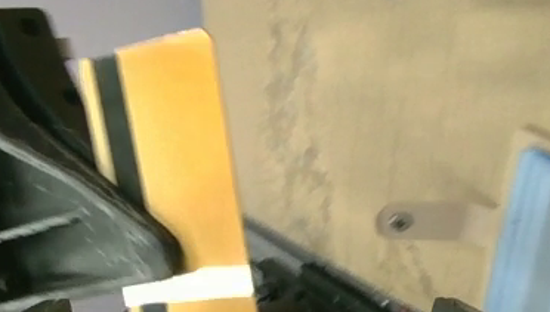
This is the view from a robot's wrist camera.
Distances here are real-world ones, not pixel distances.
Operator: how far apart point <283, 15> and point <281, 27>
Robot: The estimated distance from point <281, 27> to point <283, 15> is 0.8 cm.
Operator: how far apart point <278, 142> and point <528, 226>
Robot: The estimated distance from point <528, 226> to point <278, 142> is 28.0 cm.
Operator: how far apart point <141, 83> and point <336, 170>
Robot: The estimated distance from point <336, 170> to point <141, 83> is 28.1 cm.
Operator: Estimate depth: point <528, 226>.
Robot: Point <528, 226> is at a depth of 26.3 cm.
